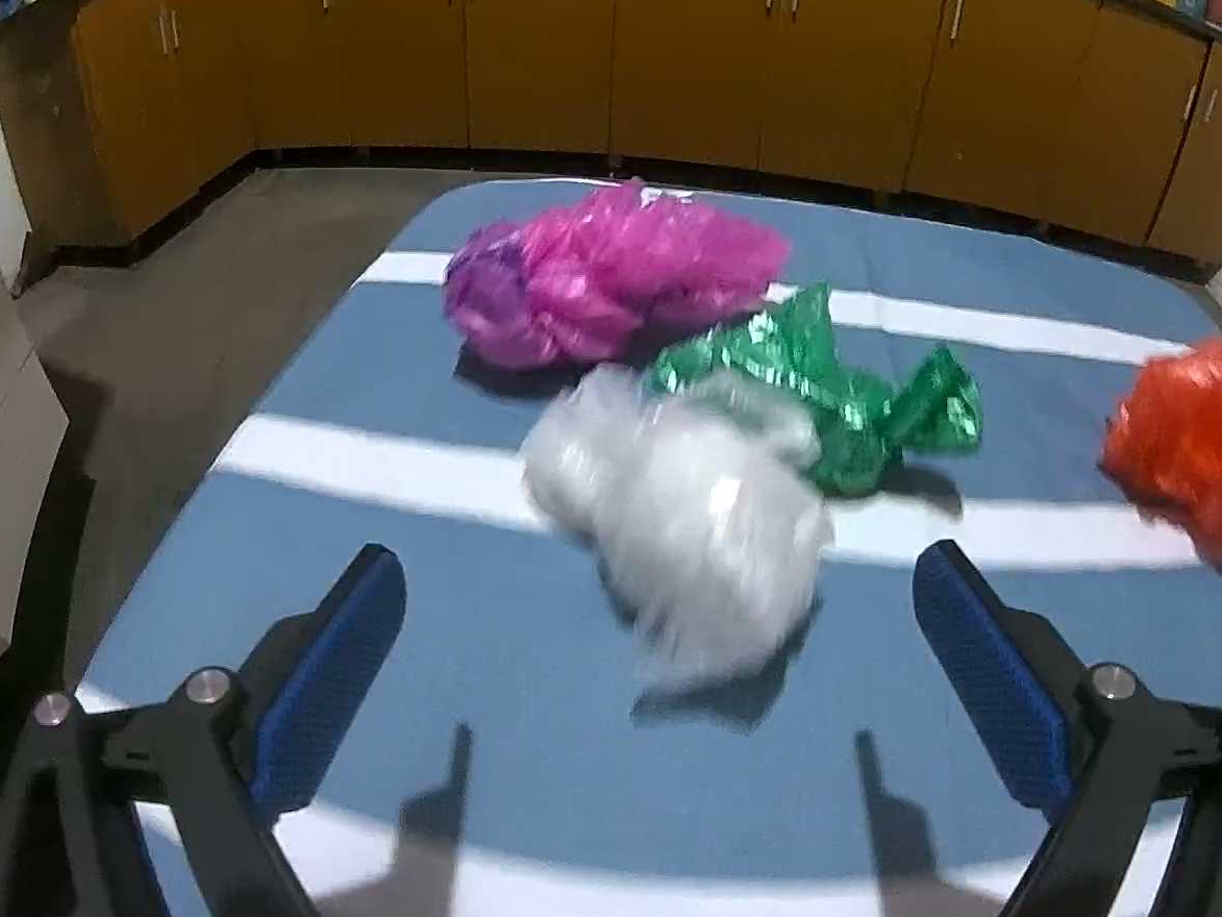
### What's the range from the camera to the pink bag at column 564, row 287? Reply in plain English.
It's 9.3 inches away.

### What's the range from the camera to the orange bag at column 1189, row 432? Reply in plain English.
It's 7.1 inches away.

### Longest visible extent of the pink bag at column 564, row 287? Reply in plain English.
It comes to about 5.0 inches.

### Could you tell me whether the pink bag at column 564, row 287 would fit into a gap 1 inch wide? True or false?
false

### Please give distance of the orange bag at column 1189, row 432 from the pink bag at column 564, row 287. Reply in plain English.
That's roughly 9.7 inches.

